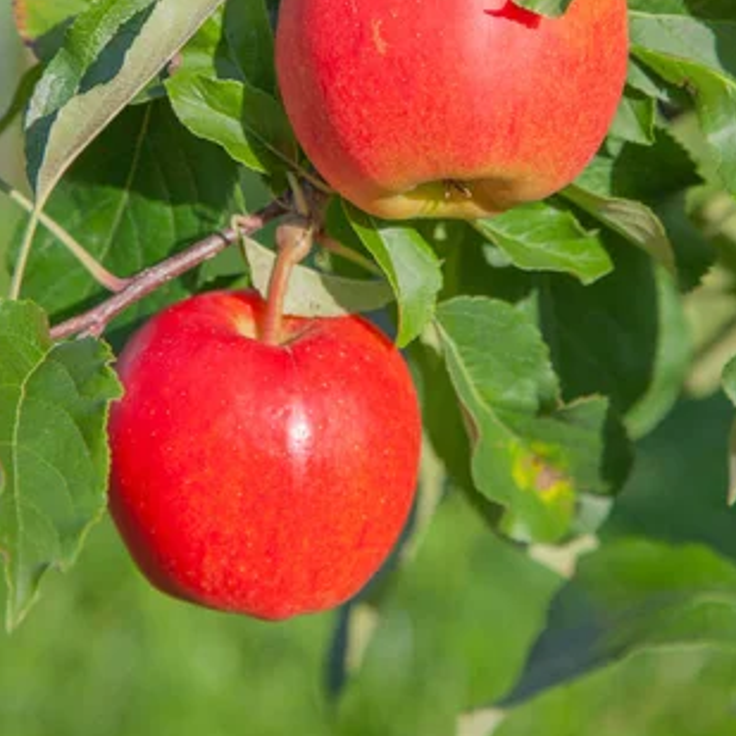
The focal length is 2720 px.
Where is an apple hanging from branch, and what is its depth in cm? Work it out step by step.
Pixel: (263, 451)
Edges: (277, 618), (287, 227)
Span in pixels = √((287 - 277)² + (618 - 227)²) = 391 px
Physical span ≈ 9.5 cm
Depth = focal length × physical span / span in pixels = 2720 × 9.5 / 391 = 66.1 cm
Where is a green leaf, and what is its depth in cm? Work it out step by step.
Pixel: (36, 439)
Edges: (25, 615), (27, 303)
Span in pixels = √((27 - 25)² + (615 - 303)²) = 312 px
Physical span ≈ 6.8 cm
Depth = focal length × physical span / span in pixels = 2720 × 6.8 / 312 = 59.3 cm
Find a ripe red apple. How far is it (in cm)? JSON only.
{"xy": [439, 53], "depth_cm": 62.0}
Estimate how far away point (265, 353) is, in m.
0.66
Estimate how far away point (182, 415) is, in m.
0.65
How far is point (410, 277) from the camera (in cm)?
65.3
